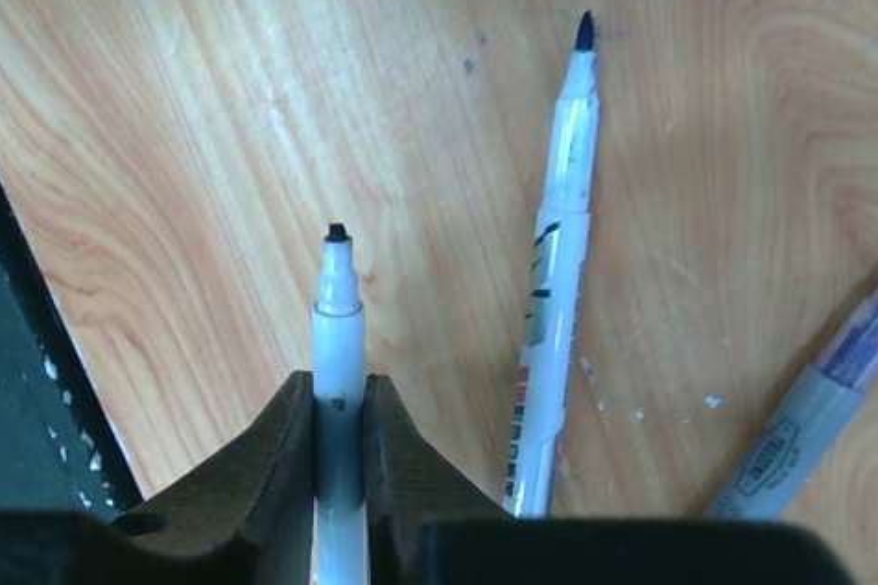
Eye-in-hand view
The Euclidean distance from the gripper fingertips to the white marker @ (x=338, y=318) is 1.2 inches.
